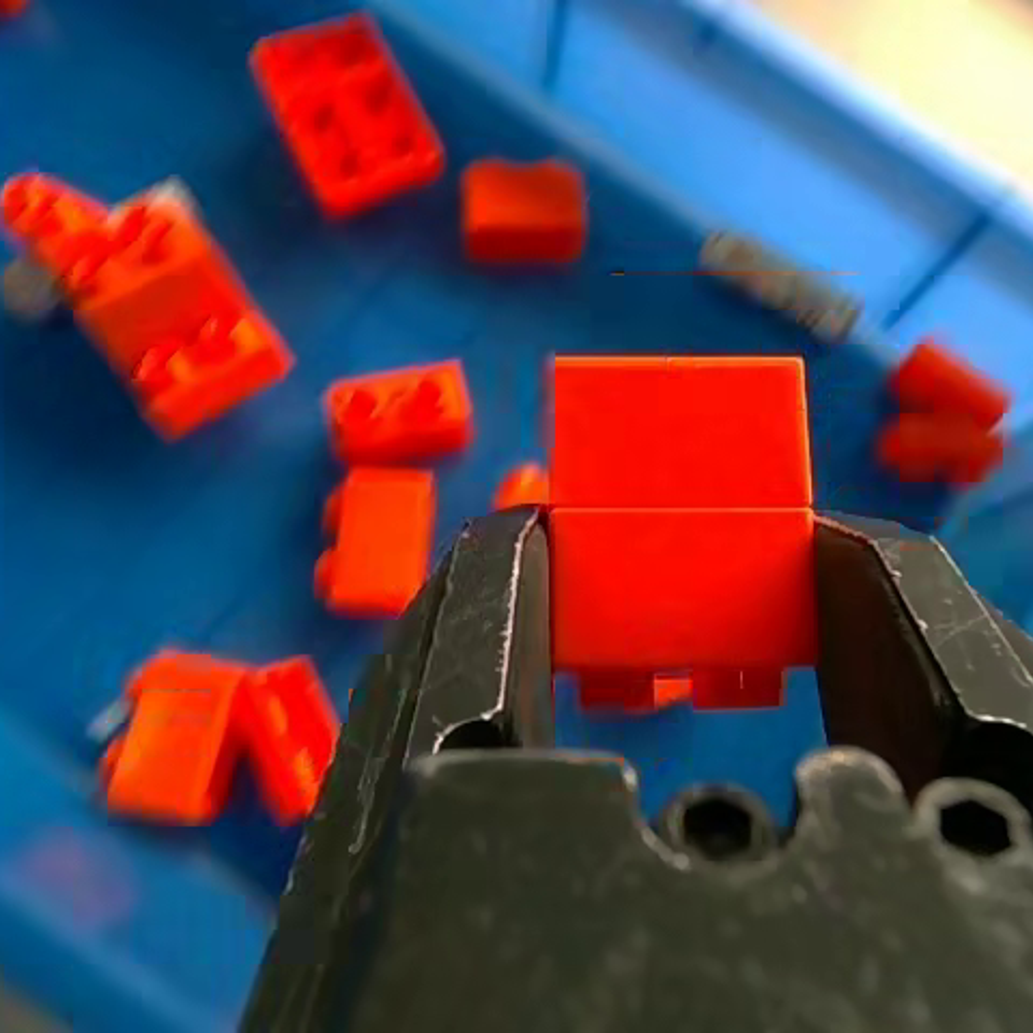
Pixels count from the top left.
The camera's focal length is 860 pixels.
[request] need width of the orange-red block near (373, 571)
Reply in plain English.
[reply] I'd say 19 mm.
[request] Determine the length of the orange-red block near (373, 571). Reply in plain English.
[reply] About 31 mm.
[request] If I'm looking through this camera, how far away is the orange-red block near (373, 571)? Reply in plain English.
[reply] 169 mm or so.
